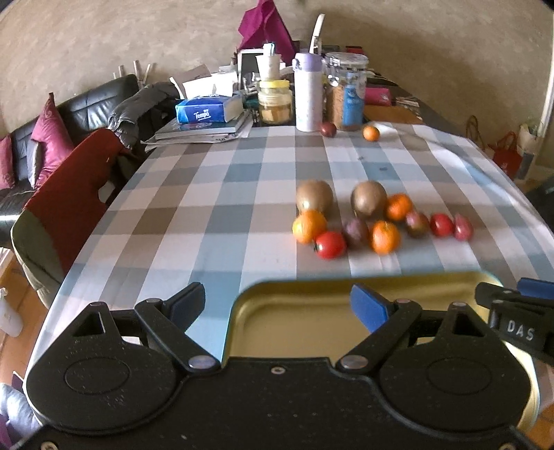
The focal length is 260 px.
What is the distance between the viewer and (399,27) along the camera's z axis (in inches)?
45.51

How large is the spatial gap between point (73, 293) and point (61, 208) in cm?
20.7

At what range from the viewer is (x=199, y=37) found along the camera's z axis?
1.291m

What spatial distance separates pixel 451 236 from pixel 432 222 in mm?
42

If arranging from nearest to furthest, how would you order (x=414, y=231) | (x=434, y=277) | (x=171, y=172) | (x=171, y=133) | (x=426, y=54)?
(x=434, y=277) → (x=414, y=231) → (x=171, y=172) → (x=171, y=133) → (x=426, y=54)

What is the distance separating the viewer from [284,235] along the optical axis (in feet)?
1.113

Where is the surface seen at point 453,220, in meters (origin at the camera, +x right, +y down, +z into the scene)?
(0.273, -0.009, 0.338)

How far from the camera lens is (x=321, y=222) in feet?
1.005

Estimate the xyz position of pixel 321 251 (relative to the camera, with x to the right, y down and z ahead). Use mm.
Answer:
(48, 30, 293)

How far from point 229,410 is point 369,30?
1819 millimetres

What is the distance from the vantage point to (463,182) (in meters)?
0.415

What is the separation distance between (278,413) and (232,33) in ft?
5.852

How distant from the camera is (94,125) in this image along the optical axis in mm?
1406

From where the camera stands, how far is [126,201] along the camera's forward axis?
42.7 cm

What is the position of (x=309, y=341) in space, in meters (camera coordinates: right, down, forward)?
(0.028, 0.111, 0.229)

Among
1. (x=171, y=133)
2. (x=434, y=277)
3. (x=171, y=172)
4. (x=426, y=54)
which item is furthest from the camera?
(x=426, y=54)

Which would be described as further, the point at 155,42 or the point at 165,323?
the point at 155,42

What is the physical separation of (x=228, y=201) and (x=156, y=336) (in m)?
0.344

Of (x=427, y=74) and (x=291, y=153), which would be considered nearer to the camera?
(x=291, y=153)

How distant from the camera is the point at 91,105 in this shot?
1.349 metres

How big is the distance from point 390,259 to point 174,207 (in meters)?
0.334

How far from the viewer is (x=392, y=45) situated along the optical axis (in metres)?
1.252
